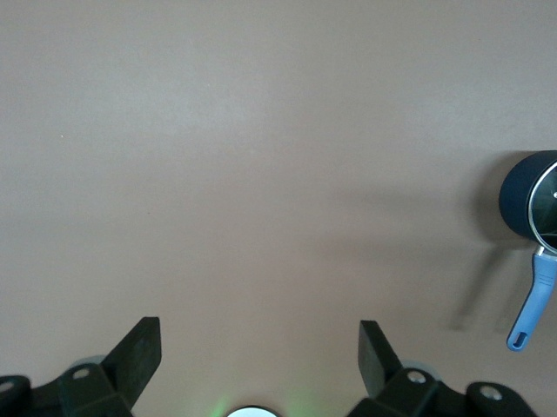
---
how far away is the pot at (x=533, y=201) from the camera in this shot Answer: 52.1 centimetres.
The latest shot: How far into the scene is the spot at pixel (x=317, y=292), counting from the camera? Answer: 64.8 centimetres.
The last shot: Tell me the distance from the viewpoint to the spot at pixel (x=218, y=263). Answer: 64.5 centimetres.
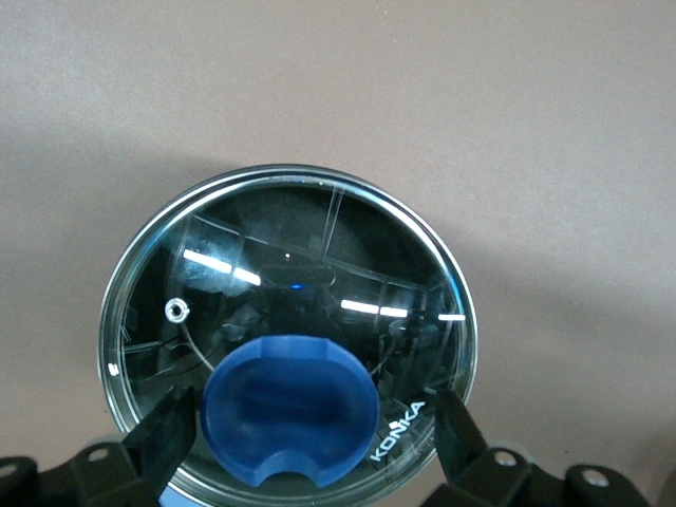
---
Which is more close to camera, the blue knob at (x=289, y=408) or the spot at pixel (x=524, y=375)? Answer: The blue knob at (x=289, y=408).
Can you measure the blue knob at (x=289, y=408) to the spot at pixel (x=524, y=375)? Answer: 21.1 centimetres.
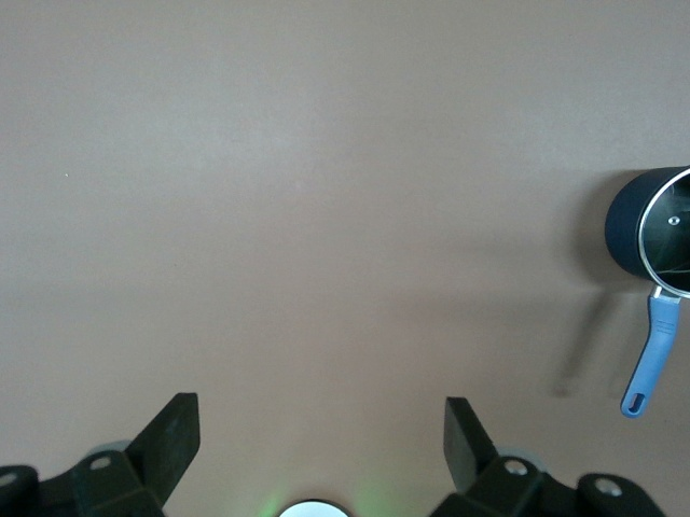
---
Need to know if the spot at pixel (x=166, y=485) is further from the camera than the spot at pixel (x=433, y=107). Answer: No.
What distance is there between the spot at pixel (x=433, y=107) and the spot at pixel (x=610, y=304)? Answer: 39.3 centimetres.
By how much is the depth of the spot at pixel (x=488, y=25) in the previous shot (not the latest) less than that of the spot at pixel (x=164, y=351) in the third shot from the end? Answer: 43.8 centimetres.
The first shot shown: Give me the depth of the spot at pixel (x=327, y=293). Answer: 64.7 centimetres.
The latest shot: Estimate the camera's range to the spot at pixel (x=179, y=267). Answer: 63.9 centimetres.
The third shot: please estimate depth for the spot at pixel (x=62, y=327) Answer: 66.5 centimetres.
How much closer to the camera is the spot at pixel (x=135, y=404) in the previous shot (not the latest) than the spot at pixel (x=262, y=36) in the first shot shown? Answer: 37.8 centimetres.
